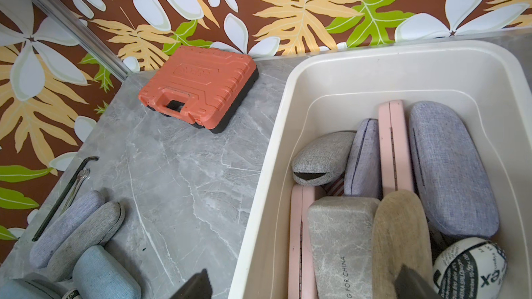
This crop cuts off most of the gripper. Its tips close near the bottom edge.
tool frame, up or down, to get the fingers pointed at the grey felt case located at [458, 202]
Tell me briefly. You'd move down.
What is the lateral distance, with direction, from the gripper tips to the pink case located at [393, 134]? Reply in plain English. For the pink case located at [393, 134]: 11.1 centimeters to the right.
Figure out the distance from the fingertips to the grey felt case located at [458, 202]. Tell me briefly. Around 17.9 centimeters to the grey felt case located at [458, 202].
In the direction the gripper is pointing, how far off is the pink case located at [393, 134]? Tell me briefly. 18.7 centimeters from the fingertips.
